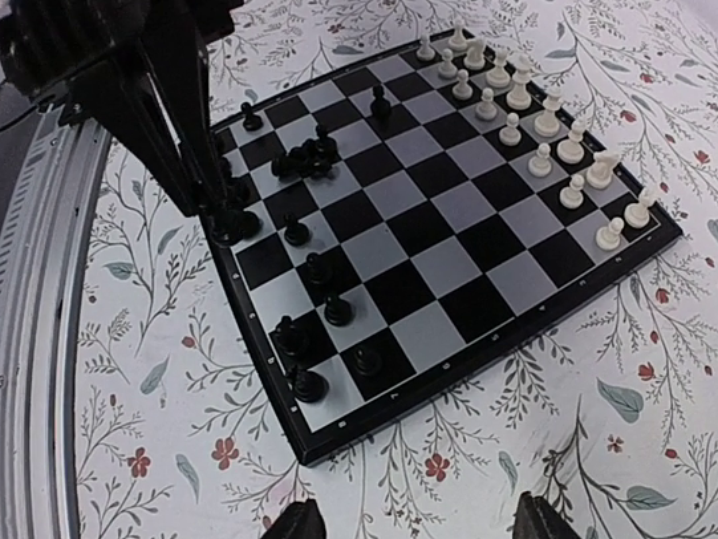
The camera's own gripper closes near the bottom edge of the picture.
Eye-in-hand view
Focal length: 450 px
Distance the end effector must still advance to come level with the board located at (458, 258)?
Approx. 189 mm.
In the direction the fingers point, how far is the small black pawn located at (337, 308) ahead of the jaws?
Approx. 160 mm.
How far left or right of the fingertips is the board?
Right by 29 mm.
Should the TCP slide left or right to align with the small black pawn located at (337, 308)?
Left.
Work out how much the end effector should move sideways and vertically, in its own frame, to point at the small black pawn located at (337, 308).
Left by 41 mm; down by 29 mm.
